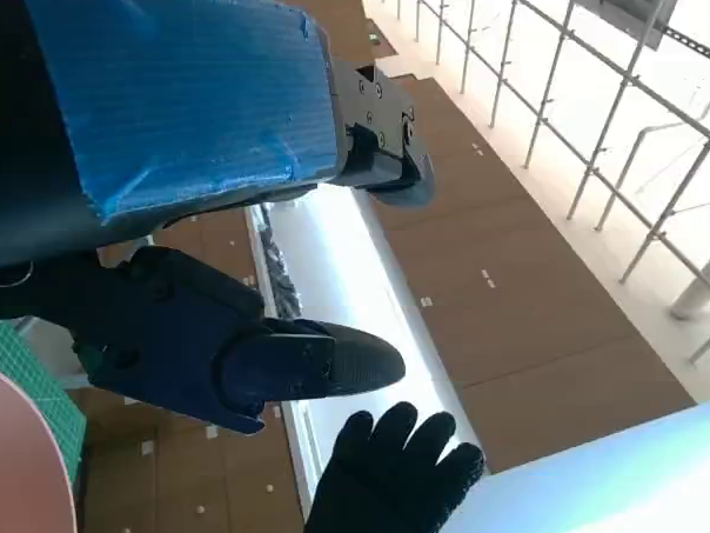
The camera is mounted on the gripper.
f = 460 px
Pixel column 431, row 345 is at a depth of 211.8 cm.
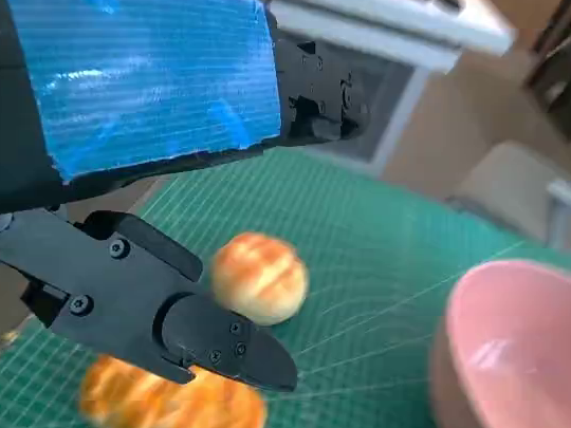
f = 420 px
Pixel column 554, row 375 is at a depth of 33.9 cm.
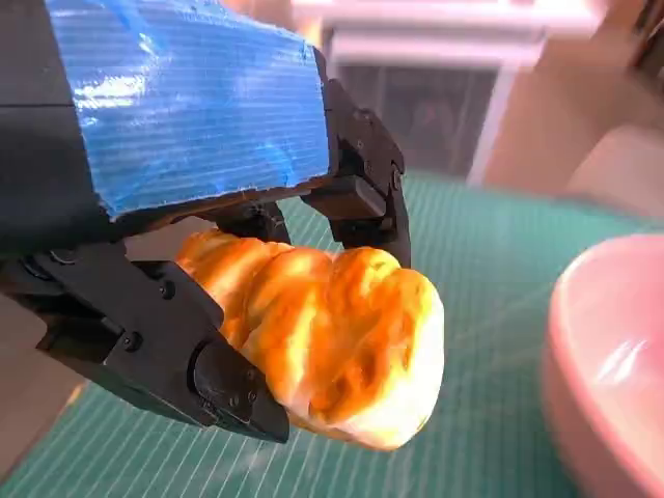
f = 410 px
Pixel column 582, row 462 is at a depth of 19.2 cm.
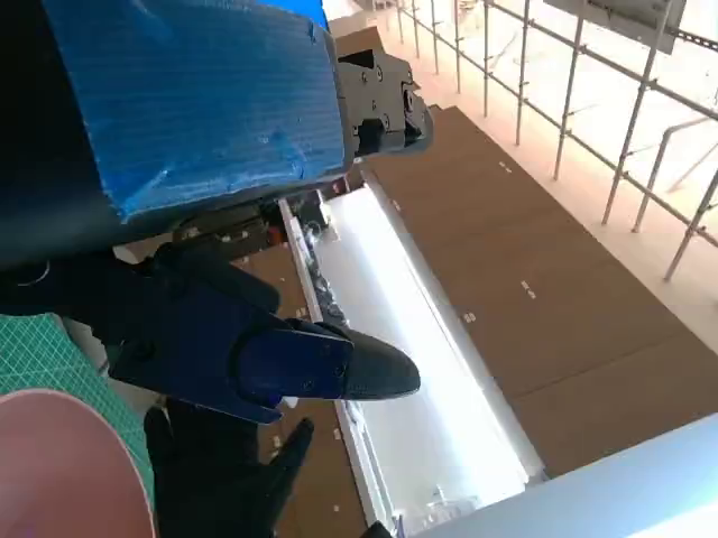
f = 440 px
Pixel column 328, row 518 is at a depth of 172.9 cm.
